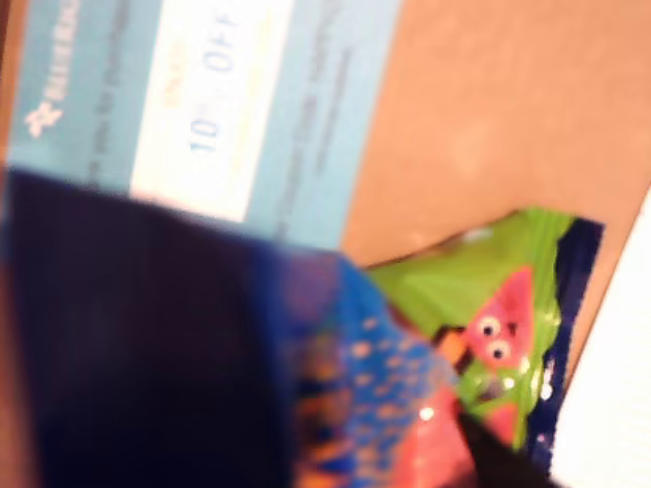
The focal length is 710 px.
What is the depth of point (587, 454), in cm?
15.4
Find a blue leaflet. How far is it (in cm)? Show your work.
Pixel: (216, 52)
Endpoints: (29, 9), (381, 72)
Apparent size = √((381 − 29)² + (72 − 9)²) = 358 px
True size ≈ 6.2 cm
Depth = focal length × true size / apparent size = 710 × 6.2 / 358 = 12.3 cm
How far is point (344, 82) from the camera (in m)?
0.131
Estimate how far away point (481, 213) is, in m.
0.140
